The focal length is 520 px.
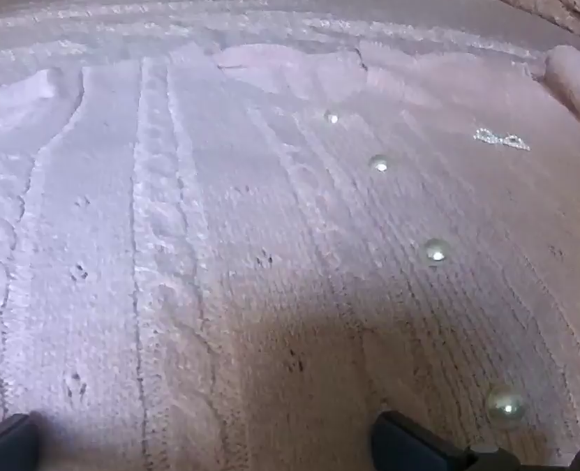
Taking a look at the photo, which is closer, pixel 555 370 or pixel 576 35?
pixel 555 370

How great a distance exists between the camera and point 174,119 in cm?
29.7

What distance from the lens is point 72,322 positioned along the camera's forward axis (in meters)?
0.163

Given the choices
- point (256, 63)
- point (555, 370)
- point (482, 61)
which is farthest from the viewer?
point (482, 61)

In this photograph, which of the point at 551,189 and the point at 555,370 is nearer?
the point at 555,370

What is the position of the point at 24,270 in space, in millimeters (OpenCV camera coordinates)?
(-102, 12, 182)

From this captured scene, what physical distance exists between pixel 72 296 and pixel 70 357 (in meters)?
0.028

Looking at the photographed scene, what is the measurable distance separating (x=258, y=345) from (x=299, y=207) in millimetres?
78

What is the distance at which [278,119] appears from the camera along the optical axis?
0.303m

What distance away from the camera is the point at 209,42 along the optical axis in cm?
45.5

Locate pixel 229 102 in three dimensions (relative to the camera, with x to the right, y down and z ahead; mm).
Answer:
(-37, -85, 324)

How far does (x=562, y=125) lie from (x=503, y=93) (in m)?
0.055

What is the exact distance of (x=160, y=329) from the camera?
0.163 meters

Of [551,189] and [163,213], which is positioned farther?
[551,189]

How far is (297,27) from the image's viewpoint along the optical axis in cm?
51.5

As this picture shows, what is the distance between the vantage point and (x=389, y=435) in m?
0.124

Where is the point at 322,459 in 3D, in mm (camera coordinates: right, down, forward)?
(10, 60, 132)

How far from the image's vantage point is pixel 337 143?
0.278m

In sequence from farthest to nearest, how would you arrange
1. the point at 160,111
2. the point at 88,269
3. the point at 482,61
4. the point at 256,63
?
1. the point at 482,61
2. the point at 256,63
3. the point at 160,111
4. the point at 88,269

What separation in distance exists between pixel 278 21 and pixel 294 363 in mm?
466

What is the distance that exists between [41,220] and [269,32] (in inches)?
14.06

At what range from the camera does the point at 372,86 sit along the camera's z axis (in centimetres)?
37.1

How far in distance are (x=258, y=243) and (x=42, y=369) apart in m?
0.094
